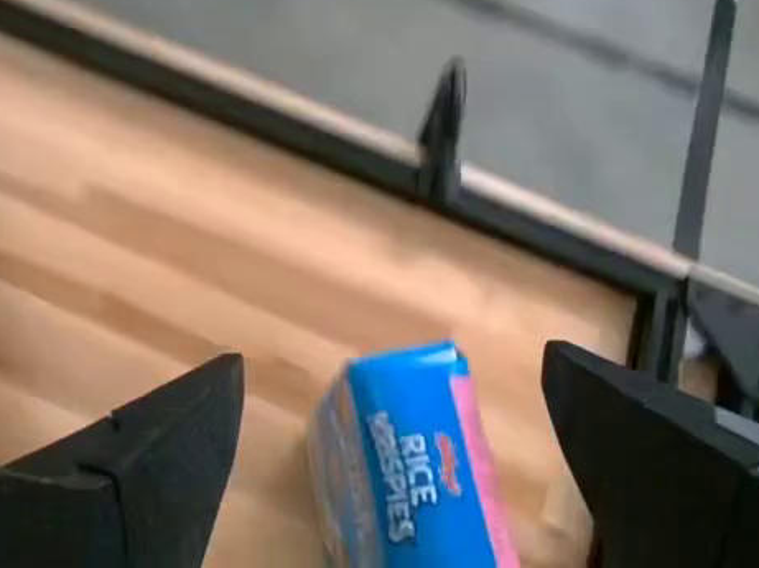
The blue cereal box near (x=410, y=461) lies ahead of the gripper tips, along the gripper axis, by 0.02 meters.
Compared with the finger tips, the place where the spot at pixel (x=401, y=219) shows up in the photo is higher.
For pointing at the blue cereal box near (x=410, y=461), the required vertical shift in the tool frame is down.
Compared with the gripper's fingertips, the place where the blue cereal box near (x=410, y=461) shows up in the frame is lower.
